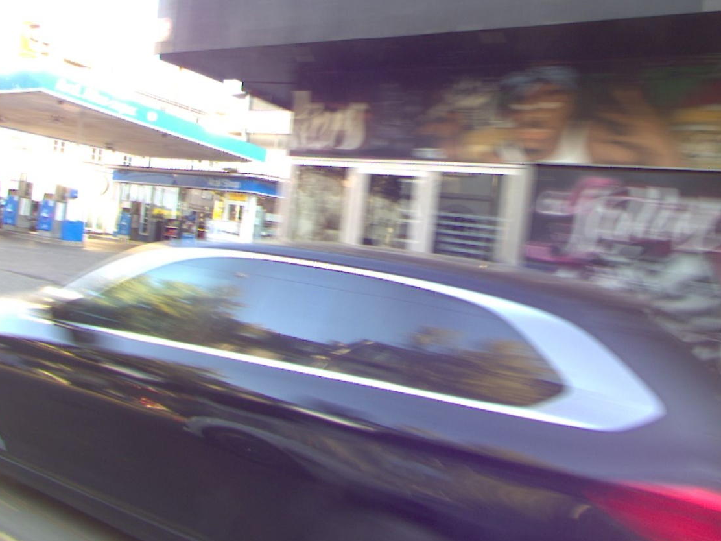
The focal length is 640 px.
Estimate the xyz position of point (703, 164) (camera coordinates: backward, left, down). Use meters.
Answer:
(-6.02, -3.29, -0.98)

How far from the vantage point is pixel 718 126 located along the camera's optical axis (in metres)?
5.97

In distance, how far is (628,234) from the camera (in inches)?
244

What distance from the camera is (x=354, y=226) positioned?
8.12m

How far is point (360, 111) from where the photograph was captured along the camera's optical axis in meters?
8.10

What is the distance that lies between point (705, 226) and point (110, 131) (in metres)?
21.3

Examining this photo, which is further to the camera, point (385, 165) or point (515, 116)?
point (385, 165)

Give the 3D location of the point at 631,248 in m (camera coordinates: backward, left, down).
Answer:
(-6.19, -2.65, -0.20)

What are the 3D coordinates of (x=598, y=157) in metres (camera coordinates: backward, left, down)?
(-6.54, -2.46, -1.12)

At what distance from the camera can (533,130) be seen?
6.91 m

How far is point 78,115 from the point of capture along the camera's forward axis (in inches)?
789

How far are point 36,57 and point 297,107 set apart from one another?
35.9m

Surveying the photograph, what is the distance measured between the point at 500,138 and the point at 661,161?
1701mm

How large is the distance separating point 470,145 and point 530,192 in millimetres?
991

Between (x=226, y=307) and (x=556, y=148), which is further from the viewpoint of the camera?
(x=556, y=148)

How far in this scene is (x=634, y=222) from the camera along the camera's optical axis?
6194 millimetres

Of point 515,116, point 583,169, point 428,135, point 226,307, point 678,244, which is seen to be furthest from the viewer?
point 428,135

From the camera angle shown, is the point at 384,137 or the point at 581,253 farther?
the point at 384,137

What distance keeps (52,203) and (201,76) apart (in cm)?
1379

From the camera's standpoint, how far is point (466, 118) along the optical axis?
7.36 m

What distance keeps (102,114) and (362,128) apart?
46.0 ft

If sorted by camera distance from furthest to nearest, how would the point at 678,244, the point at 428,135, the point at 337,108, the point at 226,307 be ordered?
the point at 337,108, the point at 428,135, the point at 678,244, the point at 226,307

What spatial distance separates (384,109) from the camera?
795 cm
